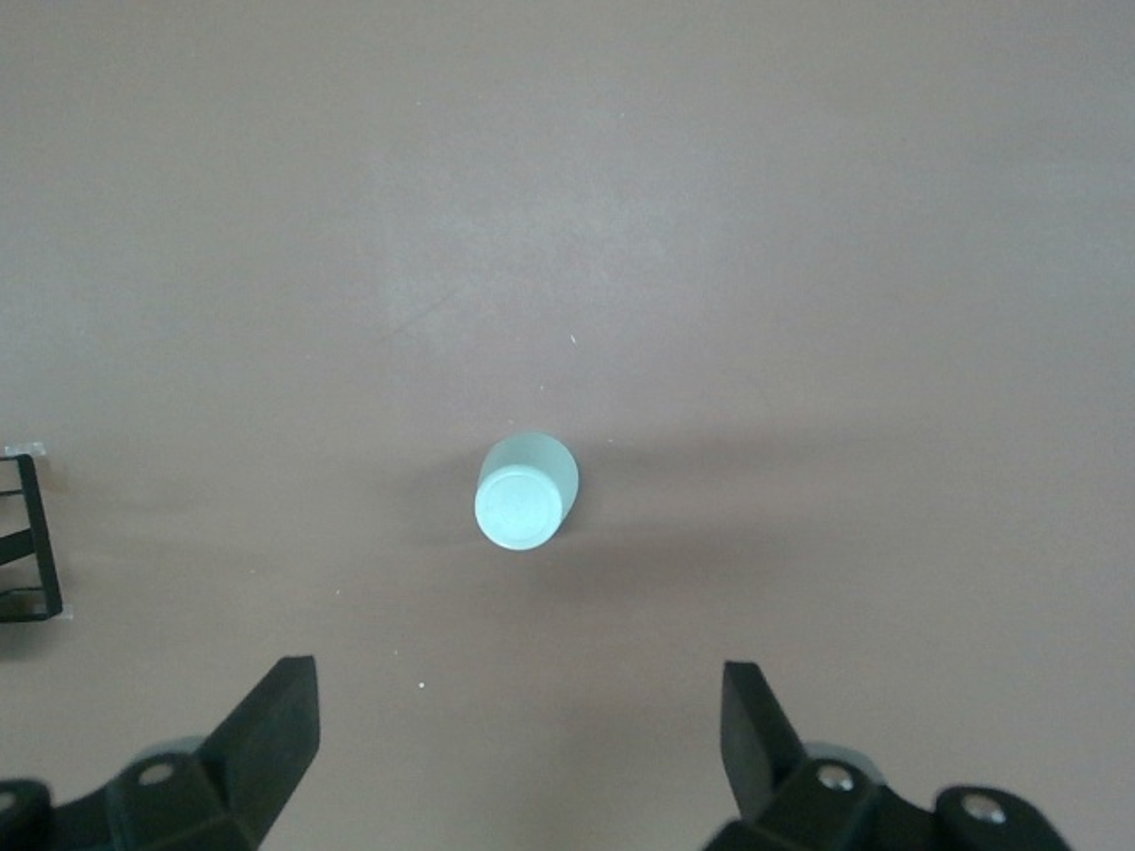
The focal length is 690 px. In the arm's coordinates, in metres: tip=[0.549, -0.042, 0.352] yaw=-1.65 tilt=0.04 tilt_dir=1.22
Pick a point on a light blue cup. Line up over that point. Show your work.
Light blue cup: at (529, 474)
Where the gripper would land: (568, 462)
Gap right in the image ~ -0.023 m
Gap up in the image ~ 0.003 m
Image right, in the arm's axes = (cos(yaw), sin(yaw)) = (cos(-1.65), sin(-1.65)) = (-0.079, -0.997)
Image up, in the arm's axes = (-sin(yaw), cos(yaw)) = (0.997, -0.079)
Move = gap right * image right + gap up * image up = -0.023 * (-0.079, -0.997) + 0.003 * (0.997, -0.079) = (0.005, 0.023) m
Goal = tip + move = (0.549, -0.042) + (0.005, 0.023) = (0.554, -0.019) m
Distance to move = sqrt(0.005**2 + 0.023**2) = 0.024 m
Lined up before moving (within 0.02 m)? 0.024 >= 0.02, so no
